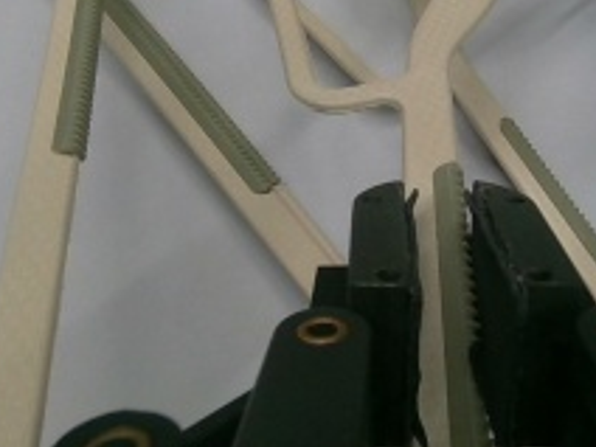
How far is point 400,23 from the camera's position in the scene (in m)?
0.22

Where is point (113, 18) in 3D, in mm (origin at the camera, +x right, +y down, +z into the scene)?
(-66, -75, 228)

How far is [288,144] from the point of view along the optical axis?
200mm

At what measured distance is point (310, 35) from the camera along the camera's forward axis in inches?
8.68

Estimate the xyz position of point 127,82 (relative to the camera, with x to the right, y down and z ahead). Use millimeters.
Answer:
(-57, -48, 216)

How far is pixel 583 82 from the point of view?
203mm

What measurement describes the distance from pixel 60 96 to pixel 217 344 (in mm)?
75

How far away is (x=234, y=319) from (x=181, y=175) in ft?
0.17

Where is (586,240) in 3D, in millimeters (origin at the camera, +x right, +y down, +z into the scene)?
(86, 5, 174)

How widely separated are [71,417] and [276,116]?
107 millimetres

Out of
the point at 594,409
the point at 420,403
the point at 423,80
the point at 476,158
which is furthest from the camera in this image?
the point at 476,158

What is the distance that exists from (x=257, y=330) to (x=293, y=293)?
14 mm

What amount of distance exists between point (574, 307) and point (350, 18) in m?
0.18

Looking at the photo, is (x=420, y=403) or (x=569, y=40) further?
(x=569, y=40)

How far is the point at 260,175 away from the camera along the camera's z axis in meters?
0.19

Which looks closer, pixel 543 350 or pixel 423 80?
pixel 543 350

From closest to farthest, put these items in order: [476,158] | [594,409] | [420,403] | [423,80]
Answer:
[594,409] < [420,403] < [423,80] < [476,158]

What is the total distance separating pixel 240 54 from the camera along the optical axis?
0.22 metres

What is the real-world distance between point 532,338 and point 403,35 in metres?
0.17

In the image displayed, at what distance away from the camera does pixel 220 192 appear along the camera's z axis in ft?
0.64

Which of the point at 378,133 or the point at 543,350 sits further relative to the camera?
the point at 378,133

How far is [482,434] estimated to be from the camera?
0.255ft

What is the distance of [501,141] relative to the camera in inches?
7.49
